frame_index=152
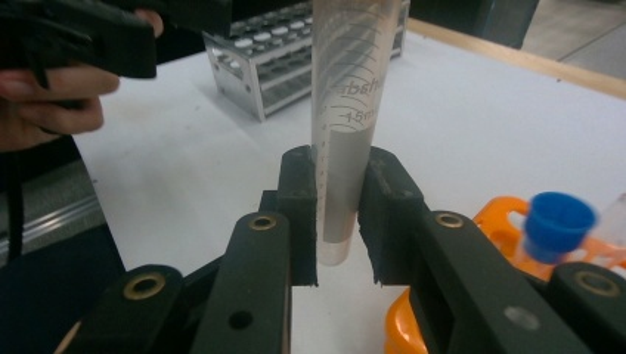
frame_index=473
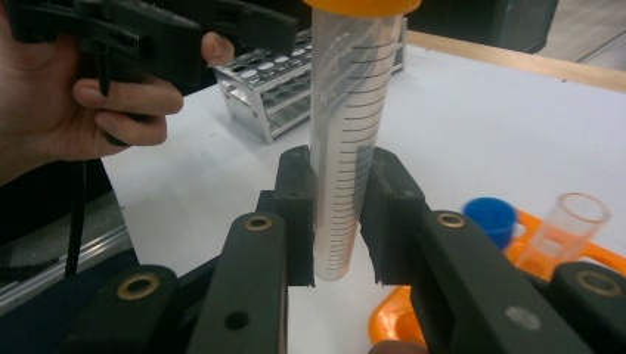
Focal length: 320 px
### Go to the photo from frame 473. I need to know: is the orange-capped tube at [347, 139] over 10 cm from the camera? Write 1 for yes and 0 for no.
0

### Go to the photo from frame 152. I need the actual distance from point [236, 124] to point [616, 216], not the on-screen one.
32 cm.

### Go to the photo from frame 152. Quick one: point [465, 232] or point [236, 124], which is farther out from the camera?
Point [236, 124].

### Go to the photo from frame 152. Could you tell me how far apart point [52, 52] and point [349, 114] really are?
14 cm.

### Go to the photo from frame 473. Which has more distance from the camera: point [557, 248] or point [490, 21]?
Point [490, 21].

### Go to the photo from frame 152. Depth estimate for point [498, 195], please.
26 cm.

